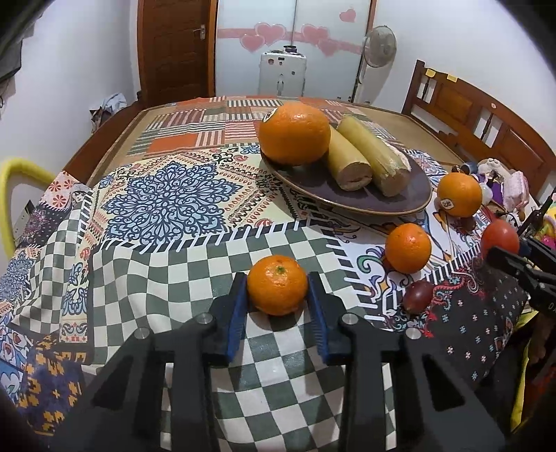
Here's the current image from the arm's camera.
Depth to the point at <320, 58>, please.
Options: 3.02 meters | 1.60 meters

1.60 meters

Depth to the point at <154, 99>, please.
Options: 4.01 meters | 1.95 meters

1.95 meters

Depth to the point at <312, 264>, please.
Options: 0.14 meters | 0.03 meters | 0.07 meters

0.14 meters

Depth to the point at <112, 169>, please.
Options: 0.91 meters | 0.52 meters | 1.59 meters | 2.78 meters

0.52 meters

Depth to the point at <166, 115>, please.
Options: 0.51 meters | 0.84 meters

0.84 meters

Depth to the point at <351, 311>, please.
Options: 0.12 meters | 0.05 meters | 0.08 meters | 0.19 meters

0.12 meters

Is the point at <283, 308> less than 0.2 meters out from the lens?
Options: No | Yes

Yes

